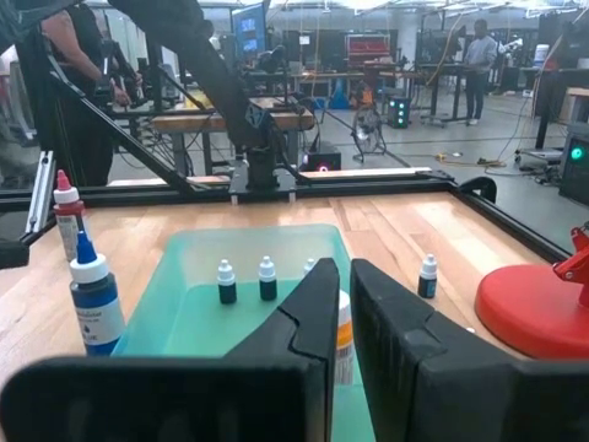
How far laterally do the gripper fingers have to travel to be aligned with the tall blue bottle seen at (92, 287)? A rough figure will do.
Looks like 16cm left.
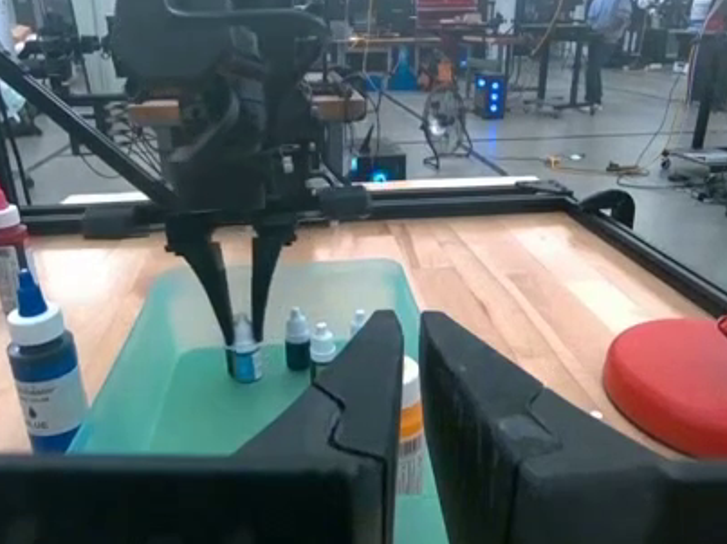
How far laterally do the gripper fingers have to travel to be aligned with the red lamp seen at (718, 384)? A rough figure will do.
Looks like 22cm right.
